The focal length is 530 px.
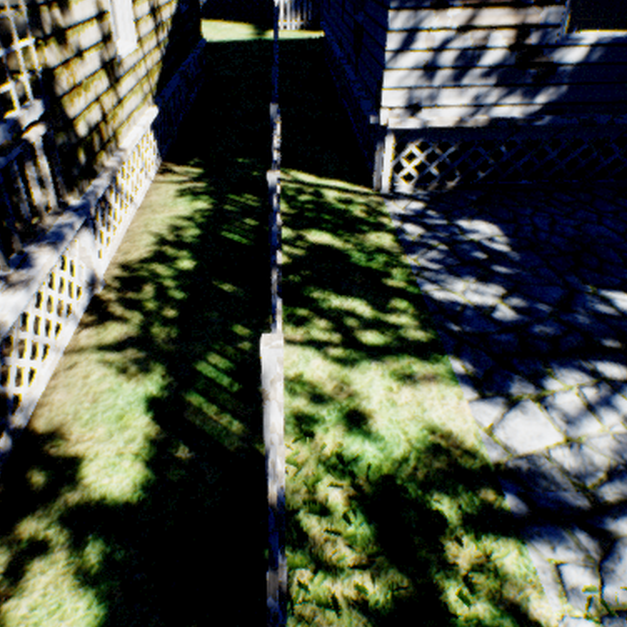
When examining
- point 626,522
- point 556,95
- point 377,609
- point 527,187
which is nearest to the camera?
point 377,609

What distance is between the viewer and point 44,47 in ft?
13.3

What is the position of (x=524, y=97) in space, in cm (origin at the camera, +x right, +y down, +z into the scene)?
(272, -285, 706)

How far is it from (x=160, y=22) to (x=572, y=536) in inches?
346

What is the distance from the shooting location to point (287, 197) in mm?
7591

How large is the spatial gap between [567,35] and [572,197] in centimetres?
212

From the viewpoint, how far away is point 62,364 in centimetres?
463

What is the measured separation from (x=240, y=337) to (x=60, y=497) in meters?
2.04

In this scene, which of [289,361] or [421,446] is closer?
[421,446]

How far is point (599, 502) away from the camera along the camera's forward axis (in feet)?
12.4

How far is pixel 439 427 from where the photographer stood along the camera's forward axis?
4.24 metres

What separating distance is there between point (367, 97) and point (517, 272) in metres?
3.70

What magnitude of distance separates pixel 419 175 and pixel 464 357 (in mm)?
3683

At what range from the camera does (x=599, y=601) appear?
327 centimetres

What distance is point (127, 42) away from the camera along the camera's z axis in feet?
21.6

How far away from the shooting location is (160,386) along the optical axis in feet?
14.7

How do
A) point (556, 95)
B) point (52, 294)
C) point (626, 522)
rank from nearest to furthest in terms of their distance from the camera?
1. point (626, 522)
2. point (52, 294)
3. point (556, 95)

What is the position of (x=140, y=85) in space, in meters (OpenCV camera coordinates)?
(-2.45, -3.23, 7.08)

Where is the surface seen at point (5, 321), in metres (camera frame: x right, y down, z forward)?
(-2.06, 0.04, 3.39)

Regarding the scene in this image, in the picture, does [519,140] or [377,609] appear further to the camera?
[519,140]

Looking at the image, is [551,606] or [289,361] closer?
[551,606]

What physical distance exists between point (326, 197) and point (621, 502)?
5.11 metres

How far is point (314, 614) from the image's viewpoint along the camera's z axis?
3.12m
